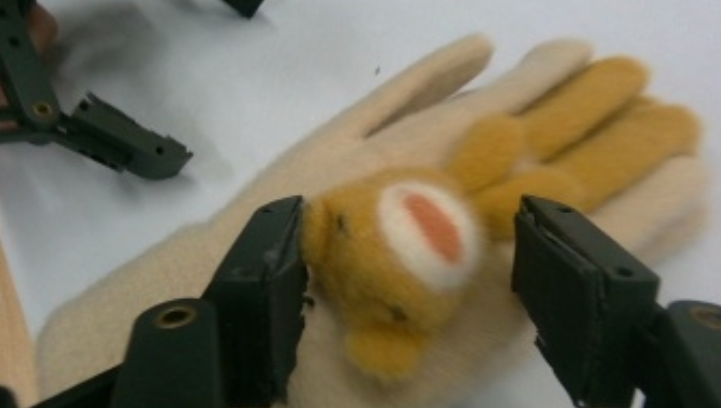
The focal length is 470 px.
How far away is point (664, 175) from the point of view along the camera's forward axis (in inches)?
5.33

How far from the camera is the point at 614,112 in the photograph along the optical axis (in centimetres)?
15.4

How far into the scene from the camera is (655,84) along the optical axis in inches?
7.24

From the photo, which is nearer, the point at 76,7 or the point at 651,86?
the point at 651,86

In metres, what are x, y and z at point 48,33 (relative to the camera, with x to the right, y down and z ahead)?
(-0.136, -0.074, 0.206)

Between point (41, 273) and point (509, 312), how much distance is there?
0.165 meters

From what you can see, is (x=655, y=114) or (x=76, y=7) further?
(x=76, y=7)

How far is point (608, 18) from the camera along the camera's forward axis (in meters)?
0.205

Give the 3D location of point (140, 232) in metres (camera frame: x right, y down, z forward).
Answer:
(-0.083, 0.011, 0.179)

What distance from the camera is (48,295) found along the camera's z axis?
0.553ft

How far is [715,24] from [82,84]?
0.286m

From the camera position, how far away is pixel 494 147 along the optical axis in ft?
0.400

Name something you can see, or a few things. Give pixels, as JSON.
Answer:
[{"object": "round orange-and-white motif", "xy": [430, 226]}]

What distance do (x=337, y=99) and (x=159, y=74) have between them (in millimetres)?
88

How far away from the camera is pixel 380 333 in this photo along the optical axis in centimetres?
9.6

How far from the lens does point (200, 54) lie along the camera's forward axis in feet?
0.734

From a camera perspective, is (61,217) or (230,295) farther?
(61,217)

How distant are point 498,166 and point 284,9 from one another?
0.161 metres
